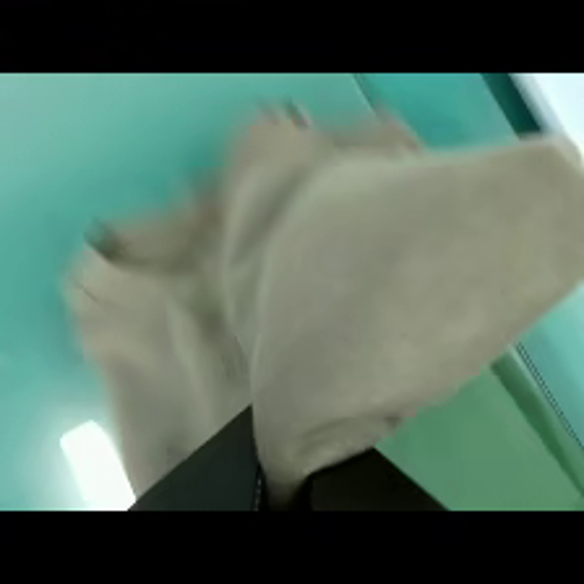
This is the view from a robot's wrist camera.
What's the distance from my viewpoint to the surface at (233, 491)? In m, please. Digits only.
0.11
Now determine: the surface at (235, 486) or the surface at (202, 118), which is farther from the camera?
surface at (202, 118)
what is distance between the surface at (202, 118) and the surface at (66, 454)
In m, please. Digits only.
0.28
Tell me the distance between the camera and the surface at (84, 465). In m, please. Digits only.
0.45
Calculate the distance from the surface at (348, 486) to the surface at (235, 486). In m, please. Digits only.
0.02
